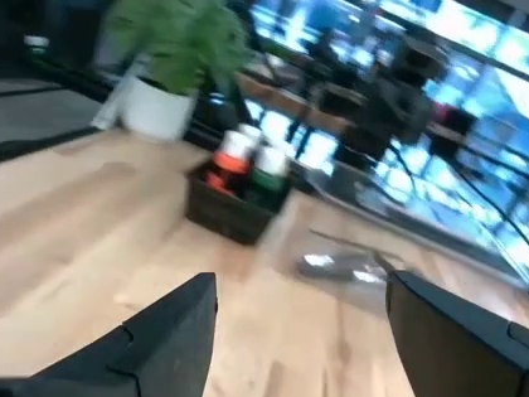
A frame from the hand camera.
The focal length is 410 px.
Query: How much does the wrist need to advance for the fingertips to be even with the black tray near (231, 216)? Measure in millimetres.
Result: 318 mm
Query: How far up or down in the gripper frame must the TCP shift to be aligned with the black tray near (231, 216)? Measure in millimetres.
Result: 91 mm down
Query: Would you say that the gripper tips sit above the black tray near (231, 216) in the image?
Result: no
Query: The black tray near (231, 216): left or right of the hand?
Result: left
